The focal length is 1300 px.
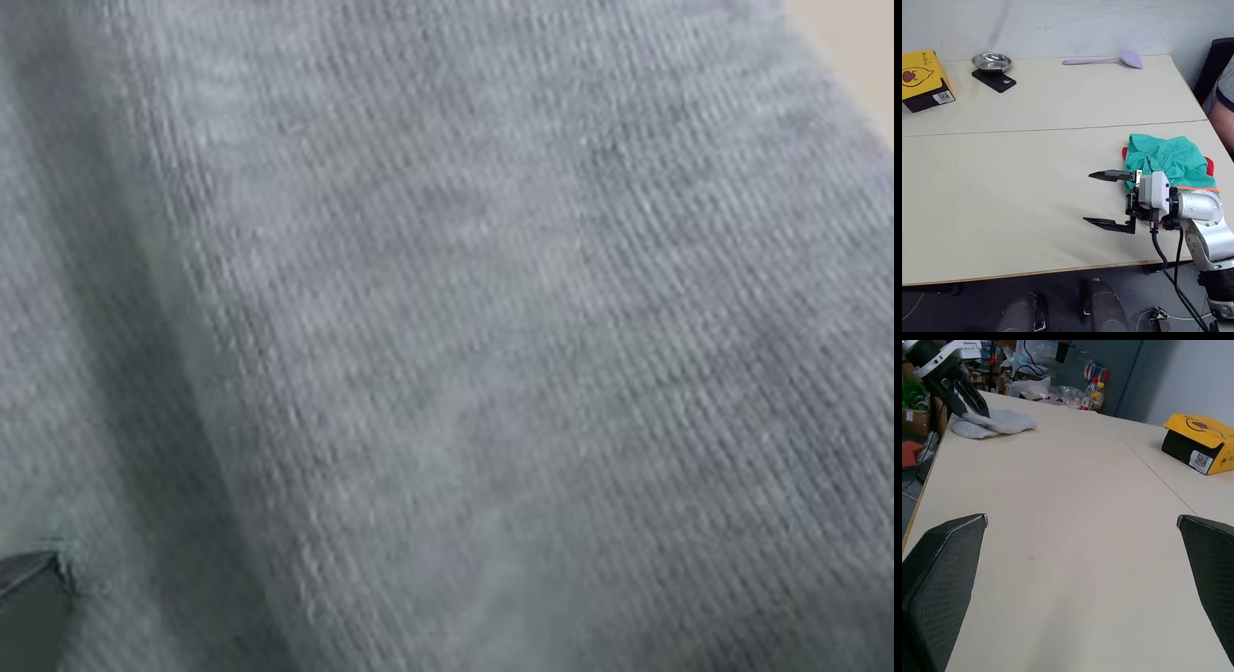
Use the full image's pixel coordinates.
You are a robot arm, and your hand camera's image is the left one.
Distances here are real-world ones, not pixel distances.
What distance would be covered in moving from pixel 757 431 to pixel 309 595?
4.1 cm

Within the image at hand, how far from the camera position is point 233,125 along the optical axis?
98 millimetres

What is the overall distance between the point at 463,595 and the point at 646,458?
2.2cm

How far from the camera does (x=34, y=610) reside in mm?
86

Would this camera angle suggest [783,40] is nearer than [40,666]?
No

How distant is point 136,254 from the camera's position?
0.322 ft

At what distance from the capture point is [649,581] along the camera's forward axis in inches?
4.03

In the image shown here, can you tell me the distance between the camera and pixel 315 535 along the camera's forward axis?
0.09 m

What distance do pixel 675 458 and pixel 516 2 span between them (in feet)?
0.13

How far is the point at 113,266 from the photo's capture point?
9.8 centimetres

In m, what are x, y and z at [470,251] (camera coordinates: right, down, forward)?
(0.002, -0.007, 0.104)

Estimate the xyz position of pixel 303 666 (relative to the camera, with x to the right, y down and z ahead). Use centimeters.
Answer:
(-1.0, 2.4, 8.9)

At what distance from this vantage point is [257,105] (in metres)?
0.10

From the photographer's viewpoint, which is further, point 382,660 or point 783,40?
point 783,40

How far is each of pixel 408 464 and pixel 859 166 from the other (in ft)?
0.17

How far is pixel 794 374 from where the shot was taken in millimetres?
109

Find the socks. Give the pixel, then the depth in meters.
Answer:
[403, 356], 0.097 meters
